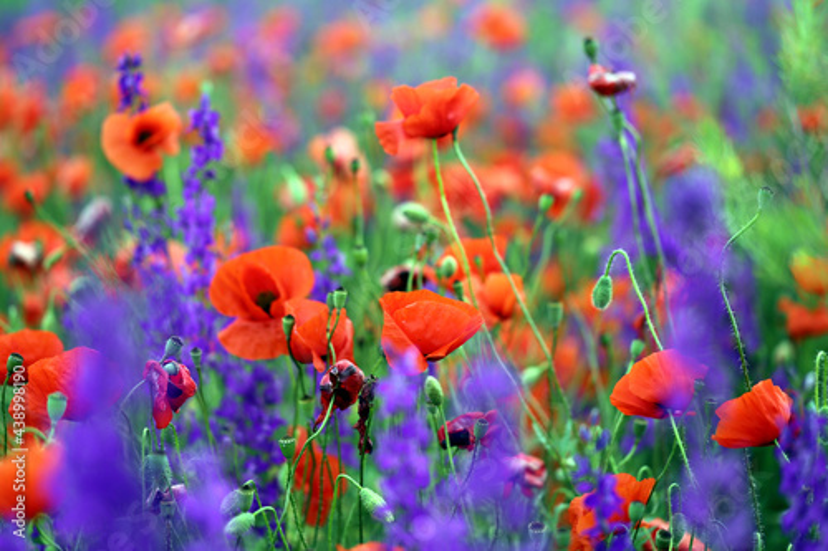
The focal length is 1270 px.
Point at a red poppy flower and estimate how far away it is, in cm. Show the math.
Position in the image: (259, 298)
Endpoints: (235, 354), (282, 247)
Size in the image = √((282 - 235)² + (354 - 247)²) = 117 px
True size ≈ 7.2 cm
Distance = focal length · true size / size in the image = 1270 · 7.2 / 117 = 78.2 cm
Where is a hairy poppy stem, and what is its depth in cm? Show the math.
Position in the image: (467, 278)
Endpoints: (431, 143), (537, 427)
Size in the image = √((537 - 431)² + (427 - 143)²) = 303 px
True size ≈ 18.9 cm
Distance = focal length · true size / size in the image = 1270 · 18.9 / 303 = 79.2 cm
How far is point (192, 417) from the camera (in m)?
0.87
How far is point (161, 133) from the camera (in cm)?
94.9
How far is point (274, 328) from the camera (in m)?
0.79
